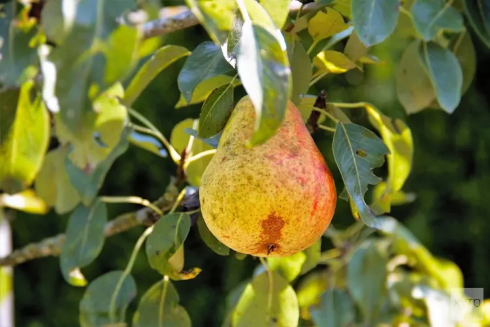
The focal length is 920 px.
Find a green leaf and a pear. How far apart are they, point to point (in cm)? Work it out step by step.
Green leaf: pixel (264, 78), depth ≈ 39.9 cm
Pear: pixel (267, 187), depth ≈ 46.5 cm
Offset in the image plane ≈ 4.9 cm
Depth offset = 46.5 - 39.9 = 6.6 cm
Straight-line distance = √(offset in the image plane² + depth offset²) = √(4.9² + 6.6²) = 8.2 cm
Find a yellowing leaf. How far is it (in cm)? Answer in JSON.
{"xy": [333, 62], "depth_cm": 55.5}
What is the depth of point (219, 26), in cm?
41.8
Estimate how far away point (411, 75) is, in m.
0.705
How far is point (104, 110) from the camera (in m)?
0.586
